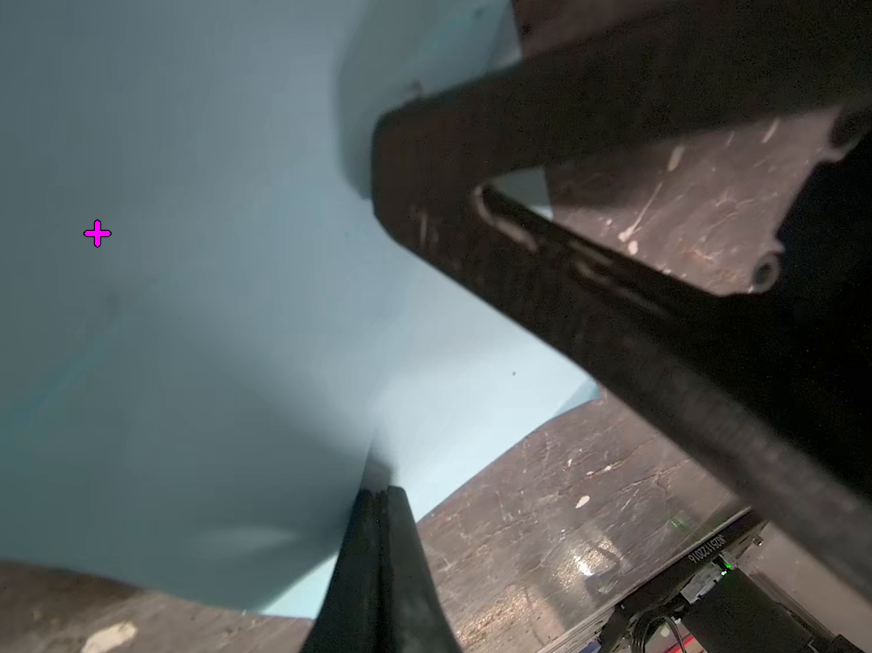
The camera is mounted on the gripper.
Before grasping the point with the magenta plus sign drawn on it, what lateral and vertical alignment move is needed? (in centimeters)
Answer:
left by 3.4, up by 7.2
